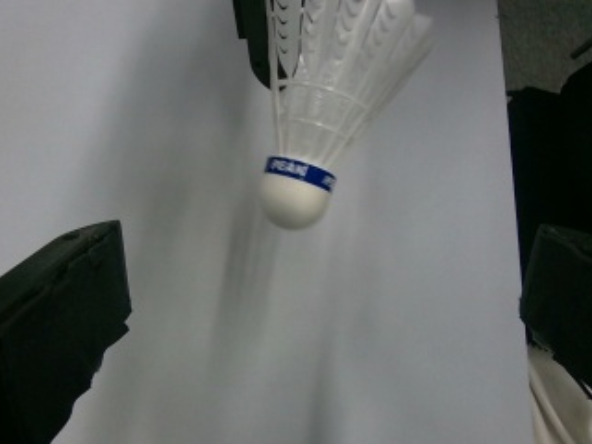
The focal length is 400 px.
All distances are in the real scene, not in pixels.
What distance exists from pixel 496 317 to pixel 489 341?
0.54 inches

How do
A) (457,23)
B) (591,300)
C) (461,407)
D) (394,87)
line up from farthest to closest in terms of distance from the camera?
(457,23) > (461,407) > (394,87) > (591,300)

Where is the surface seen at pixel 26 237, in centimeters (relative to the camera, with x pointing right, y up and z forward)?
(-16.7, -1.0, 24.3)

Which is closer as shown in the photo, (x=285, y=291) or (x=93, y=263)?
(x=93, y=263)

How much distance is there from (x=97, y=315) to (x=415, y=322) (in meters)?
0.178

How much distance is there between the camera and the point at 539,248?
0.084 m

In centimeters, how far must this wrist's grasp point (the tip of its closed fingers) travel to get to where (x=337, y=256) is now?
12.0

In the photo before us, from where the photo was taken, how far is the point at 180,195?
0.819 feet

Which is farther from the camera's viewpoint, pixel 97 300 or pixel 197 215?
pixel 197 215

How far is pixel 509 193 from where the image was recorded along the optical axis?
241 millimetres

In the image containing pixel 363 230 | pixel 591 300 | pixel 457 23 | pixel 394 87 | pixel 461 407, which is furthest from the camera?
pixel 457 23

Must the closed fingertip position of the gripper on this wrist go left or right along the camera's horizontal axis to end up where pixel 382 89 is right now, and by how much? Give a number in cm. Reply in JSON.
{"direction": "right", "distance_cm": 2.3}

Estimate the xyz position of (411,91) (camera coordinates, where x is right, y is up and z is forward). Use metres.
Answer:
(0.078, 0.088, 0.272)

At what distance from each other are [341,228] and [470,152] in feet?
0.315

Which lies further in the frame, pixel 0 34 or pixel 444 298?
pixel 0 34

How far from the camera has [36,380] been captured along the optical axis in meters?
0.060

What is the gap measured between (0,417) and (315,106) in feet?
0.381

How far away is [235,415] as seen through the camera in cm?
20.3

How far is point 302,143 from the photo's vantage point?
0.453ft

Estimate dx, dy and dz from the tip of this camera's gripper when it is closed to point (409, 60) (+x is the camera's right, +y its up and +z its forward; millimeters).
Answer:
(32, 64, 26)

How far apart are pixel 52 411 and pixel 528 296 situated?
9.4cm

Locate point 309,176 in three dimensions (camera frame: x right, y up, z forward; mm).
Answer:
(5, 15, 136)

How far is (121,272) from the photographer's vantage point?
3.32 inches

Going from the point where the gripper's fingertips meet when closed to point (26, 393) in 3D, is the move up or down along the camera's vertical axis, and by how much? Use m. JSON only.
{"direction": "down", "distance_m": 0.018}

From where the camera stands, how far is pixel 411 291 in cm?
22.3

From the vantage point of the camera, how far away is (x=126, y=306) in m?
0.087

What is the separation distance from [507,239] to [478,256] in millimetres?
20
